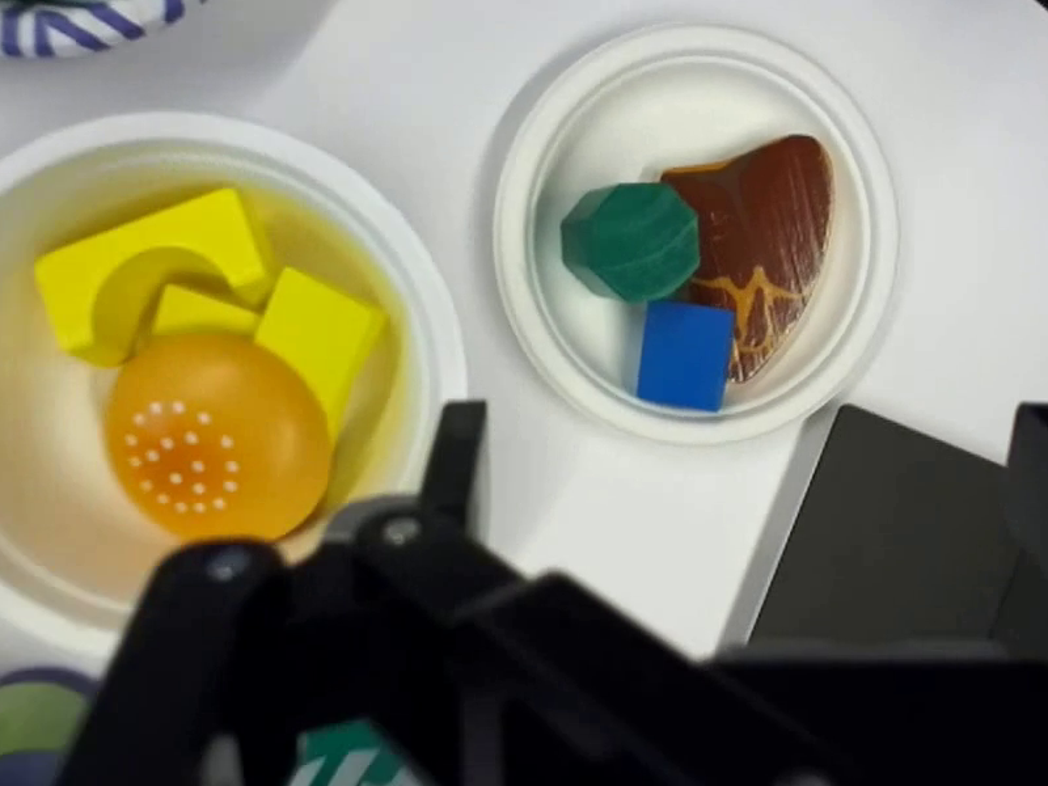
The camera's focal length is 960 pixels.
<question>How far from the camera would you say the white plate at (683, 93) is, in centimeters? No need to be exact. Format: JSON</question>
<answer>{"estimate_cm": 34}</answer>
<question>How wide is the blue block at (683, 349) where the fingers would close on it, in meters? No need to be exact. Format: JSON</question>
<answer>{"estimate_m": 0.03}</answer>
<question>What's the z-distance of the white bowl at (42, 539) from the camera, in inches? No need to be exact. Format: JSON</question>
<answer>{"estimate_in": 10}</answer>
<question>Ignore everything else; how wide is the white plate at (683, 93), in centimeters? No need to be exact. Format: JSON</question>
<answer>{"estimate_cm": 15}</answer>
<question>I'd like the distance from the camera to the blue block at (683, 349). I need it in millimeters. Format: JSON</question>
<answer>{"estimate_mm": 340}</answer>
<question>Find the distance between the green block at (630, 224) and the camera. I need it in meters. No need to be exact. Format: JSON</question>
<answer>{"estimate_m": 0.31}</answer>
